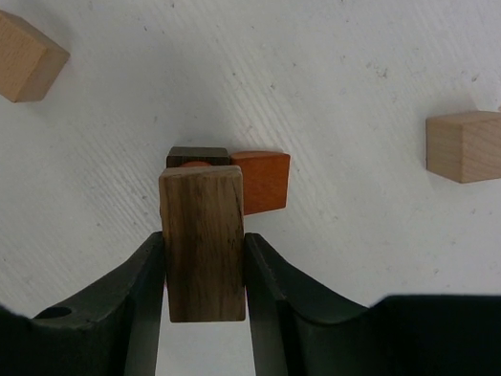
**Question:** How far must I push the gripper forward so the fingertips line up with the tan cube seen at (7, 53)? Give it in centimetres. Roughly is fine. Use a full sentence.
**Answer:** To be level with the tan cube seen at (7, 53), the gripper must still advance 7 centimetres.

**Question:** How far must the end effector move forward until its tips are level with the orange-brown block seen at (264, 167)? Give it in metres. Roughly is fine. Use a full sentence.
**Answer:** For the fingertips to be even with the orange-brown block seen at (264, 167), the arm must advance 0.05 metres.

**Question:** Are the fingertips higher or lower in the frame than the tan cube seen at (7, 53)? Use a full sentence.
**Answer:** The fingertips are lower in the frame.

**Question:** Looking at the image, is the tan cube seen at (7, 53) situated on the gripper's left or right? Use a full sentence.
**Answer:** In the photo, the tan cube seen at (7, 53) is found to the left of the gripper.

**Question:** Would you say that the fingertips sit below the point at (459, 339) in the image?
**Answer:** No.

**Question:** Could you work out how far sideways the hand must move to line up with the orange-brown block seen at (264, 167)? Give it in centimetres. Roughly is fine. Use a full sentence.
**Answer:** The arm's lateral step to align the jaws with the orange-brown block seen at (264, 167) is 3 centimetres to the right.

